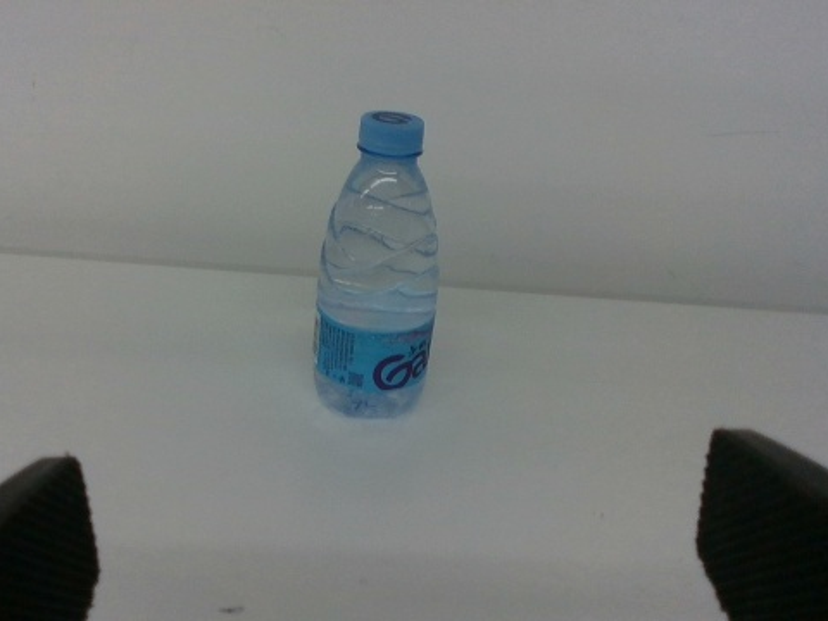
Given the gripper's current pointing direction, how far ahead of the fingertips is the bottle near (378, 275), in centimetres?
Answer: 27.0 cm
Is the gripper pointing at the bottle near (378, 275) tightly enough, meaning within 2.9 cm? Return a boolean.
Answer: false
